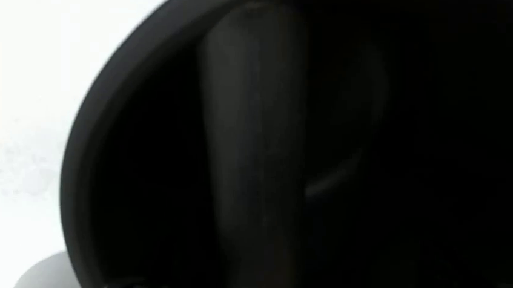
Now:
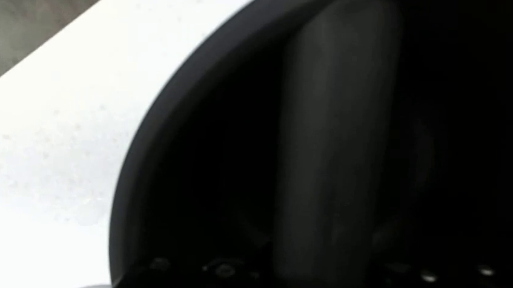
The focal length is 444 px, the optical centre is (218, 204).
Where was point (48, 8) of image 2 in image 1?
out of view
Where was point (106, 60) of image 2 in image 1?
[9, 14]
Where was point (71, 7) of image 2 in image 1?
out of view
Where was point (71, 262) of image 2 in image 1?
[34, 233]
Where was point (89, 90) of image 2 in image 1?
[1, 50]
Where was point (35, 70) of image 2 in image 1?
out of view
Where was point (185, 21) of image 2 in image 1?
out of view
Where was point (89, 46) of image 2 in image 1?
out of view
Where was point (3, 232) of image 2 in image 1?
out of view
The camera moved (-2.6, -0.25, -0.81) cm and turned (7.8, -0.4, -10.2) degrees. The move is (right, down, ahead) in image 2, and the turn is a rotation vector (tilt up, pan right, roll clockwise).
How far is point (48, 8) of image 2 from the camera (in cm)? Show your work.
Match in image 1: out of view, so can't triangulate
Estimated depth: about 110.5 cm
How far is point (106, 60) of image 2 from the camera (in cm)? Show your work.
Match in image 1: (9, 14)
Lens distortion: small
Corrected for the turn = (9, 14) rotated by (-7.8, 0.4, 10.2) degrees = (53, 51)
Disparity in x = 53 - 106 = -53 px
Pixels from centre = 53 - 218 = -165 px
Depth = (focal length * move right - pixels from centre * move ahead) / disparity = (444 * (-2.6) - (-165) * (-0.81)) / (-53) = (-1154.4 - 133.65) / (-53) = -1288.05 / (-53) = 24.3 cm
